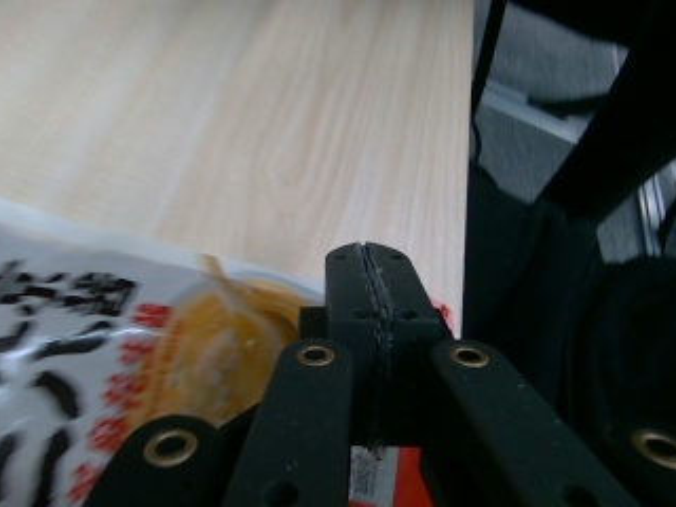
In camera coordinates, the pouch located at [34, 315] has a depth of 10.6 cm.
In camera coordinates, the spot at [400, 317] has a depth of 7.4 cm.
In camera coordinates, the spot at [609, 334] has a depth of 22.7 cm.
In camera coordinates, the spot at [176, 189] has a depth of 15.2 cm.
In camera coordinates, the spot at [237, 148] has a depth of 16.7 cm.
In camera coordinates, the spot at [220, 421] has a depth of 10.6 cm.
